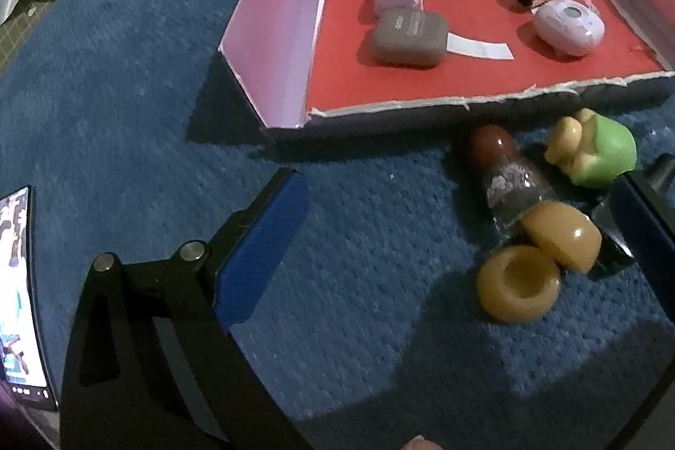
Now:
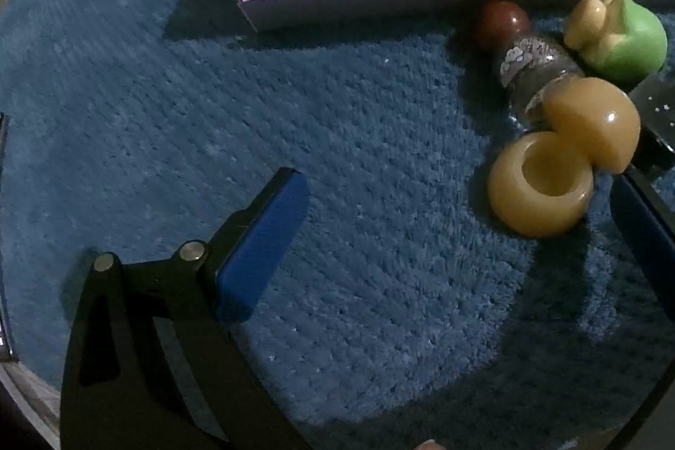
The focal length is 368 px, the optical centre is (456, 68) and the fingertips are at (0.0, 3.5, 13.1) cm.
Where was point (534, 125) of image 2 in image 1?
[514, 237]
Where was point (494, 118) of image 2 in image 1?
[483, 227]
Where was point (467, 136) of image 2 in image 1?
[460, 244]
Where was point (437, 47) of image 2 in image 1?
[434, 162]
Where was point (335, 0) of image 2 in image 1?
[345, 127]
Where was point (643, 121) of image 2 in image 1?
[605, 233]
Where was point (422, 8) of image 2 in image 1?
[421, 126]
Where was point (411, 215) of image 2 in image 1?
[415, 308]
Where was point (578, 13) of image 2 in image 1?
[557, 134]
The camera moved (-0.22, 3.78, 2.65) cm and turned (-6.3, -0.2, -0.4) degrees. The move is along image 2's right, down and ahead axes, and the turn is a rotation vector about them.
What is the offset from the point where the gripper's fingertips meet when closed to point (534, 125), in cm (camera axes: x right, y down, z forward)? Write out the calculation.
Same point in image 1: (514, 237)
Lens distortion: too large to triangulate
Depth ~ 13.1 cm
Right of the camera = (x - centre x) * depth / focal length = (534 - 456) * 13.1 / 368 = 2.8 cm
Down from the camera = (y - centre y) * depth / focal length = (125 - 68) * 13.1 / 368 = 2.0 cm
From the fingertips = (right, down, depth) - fingertips = (2.8, 2.0, 13.1) - (0.0, 3.5, 13.1) = (2.8, -1.5, 0.0) cm
Would closing now pinch that exact spot? maybe
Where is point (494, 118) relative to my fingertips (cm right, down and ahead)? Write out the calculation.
Same point in image 1: (483, 227)
Lens distortion: too large to triangulate
Depth ~ 14.4 cm
Right of the camera = (x - centre x) * depth / focal length = (494 - 456) * 14.4 / 368 = 1.5 cm
Down from the camera = (y - centre y) * depth / focal length = (118 - 68) * 14.4 / 368 = 2.0 cm
From the fingertips = (right, down, depth) - fingertips = (1.5, 2.0, 14.4) - (0.0, 3.5, 13.1) = (1.5, -1.5, 1.3) cm
Would closing now pinch that exact spot? no
